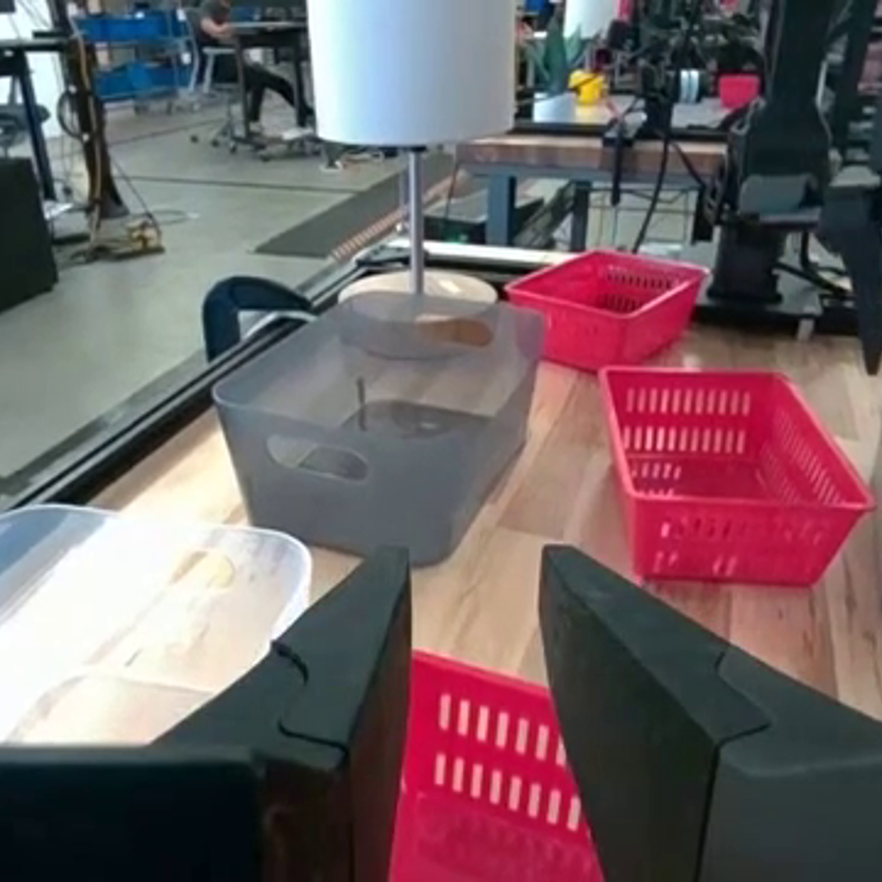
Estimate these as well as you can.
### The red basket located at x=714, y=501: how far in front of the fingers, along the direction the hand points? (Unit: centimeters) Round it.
Approximately 25 centimeters.

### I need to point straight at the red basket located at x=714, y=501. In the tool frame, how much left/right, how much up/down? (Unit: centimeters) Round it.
Right by 13 centimeters / down by 9 centimeters.

